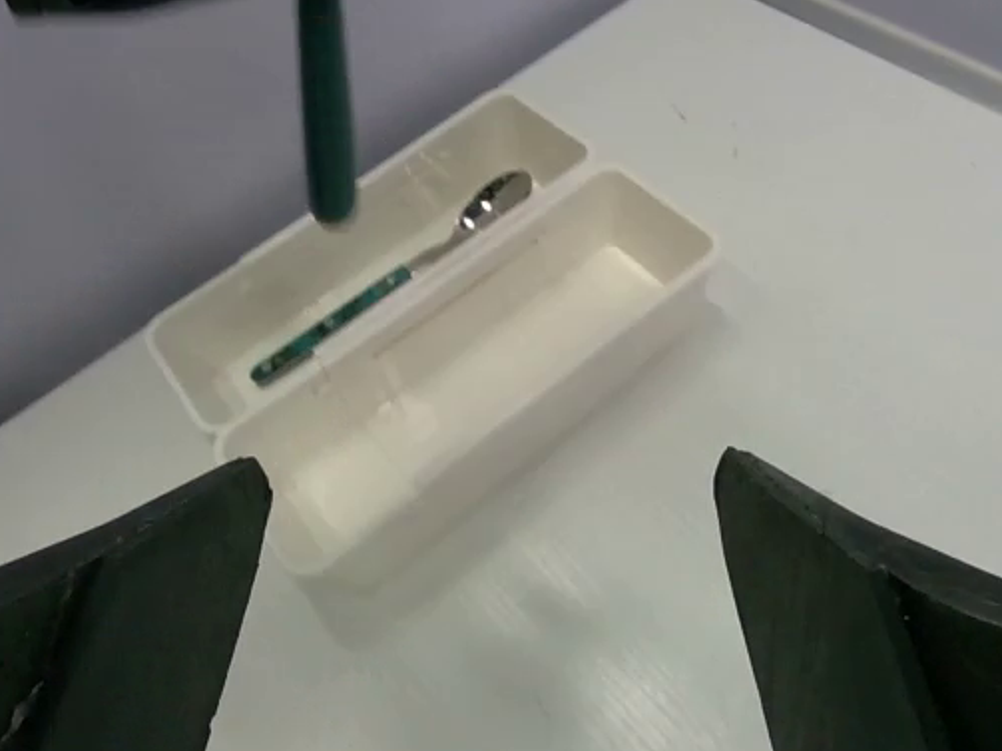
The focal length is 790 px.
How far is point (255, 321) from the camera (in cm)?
48.7
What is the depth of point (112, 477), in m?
0.463
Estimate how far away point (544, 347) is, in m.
0.457
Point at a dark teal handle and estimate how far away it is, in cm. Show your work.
Position in the image: (321, 26)
Edges: (301, 99), (348, 95)
Apparent size = sqrt((348 - 301)^2 + (99 - 95)^2) = 47 px
Actual size: about 1.3 cm
Depth = focal length * actual size / apparent size = 790 * 1.3 / 47 = 21.9 cm
